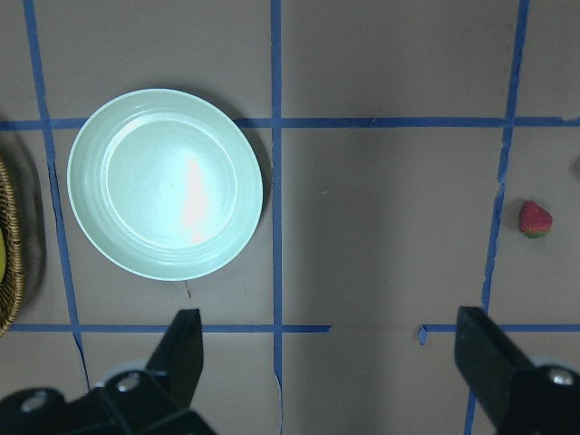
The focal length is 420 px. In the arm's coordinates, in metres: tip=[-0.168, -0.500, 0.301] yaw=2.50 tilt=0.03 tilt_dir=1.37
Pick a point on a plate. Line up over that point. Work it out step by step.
Plate: pixel (164, 177)
Going straight down, the gripper lands at: (310, 186)
Error right in the image ≈ -0.152 m
Error up in the image ≈ 0.013 m
Image right, in the arm's axes = (cos(yaw), sin(yaw)) = (cos(2.50), sin(2.50)) = (-0.801, 0.598)
Image up, in the arm's axes = (-sin(yaw), cos(yaw)) = (-0.598, -0.801)
Move = error right × image right + error up × image up = -0.152 × (-0.801, 0.598) + 0.013 × (-0.598, -0.801) = (0.114, -0.101) m
Goal = tip + move = (-0.168, -0.500) + (0.114, -0.101) = (-0.054, -0.601) m
Distance to move = √(0.114² + (-0.101)²) = 0.152 m
Lined up before moving (within 0.02 m)? 0.152 ≥ 0.02, so no
